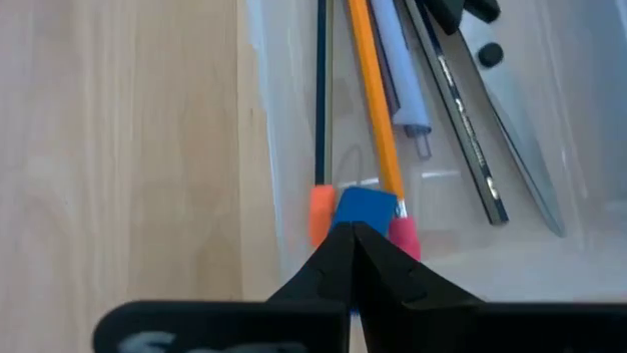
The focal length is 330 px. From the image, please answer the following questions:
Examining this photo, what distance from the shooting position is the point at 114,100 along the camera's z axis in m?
0.148

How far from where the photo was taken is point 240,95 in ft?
0.488

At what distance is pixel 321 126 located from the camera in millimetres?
143

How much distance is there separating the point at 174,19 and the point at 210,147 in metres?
0.065

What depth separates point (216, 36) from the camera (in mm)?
153

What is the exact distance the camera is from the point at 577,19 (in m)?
0.142

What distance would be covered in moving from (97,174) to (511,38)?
197mm

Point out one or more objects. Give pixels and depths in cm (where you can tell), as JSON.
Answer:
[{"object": "clear plastic tray", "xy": [557, 198]}, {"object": "tiny blue eraser", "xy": [364, 209], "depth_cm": 11.6}]

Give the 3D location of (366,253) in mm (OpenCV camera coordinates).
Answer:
(13, 19, 82)

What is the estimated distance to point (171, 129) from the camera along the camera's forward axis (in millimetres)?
147

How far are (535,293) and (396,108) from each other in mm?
97

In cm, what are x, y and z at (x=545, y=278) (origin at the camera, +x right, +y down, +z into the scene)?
(9.8, 4.3, 13.5)

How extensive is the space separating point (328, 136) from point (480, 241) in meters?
0.078

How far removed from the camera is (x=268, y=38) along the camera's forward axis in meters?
0.152

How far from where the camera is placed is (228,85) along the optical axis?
0.149 metres
